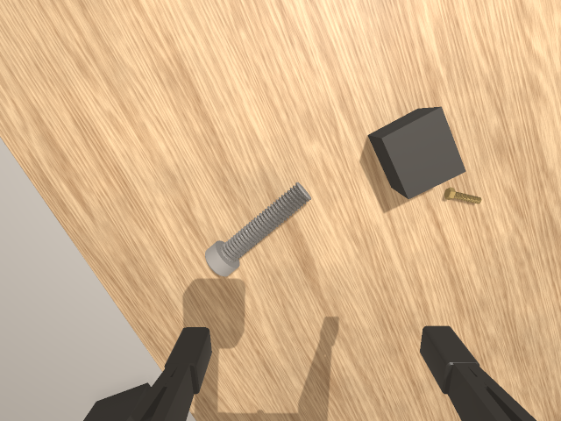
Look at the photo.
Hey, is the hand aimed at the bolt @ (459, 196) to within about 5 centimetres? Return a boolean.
false
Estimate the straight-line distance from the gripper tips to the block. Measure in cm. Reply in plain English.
My estimate: 12.5 centimetres.
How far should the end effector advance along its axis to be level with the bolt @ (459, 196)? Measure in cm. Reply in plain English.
Around 11.4 centimetres to go.
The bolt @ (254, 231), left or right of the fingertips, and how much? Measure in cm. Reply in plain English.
3.3 centimetres to the left.
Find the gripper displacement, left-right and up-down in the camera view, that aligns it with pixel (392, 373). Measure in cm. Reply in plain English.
8.2 centimetres to the right and 13.3 centimetres down, roughly.
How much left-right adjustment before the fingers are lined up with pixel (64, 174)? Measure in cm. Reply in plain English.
17.3 centimetres to the left to line up with pixel (64, 174).
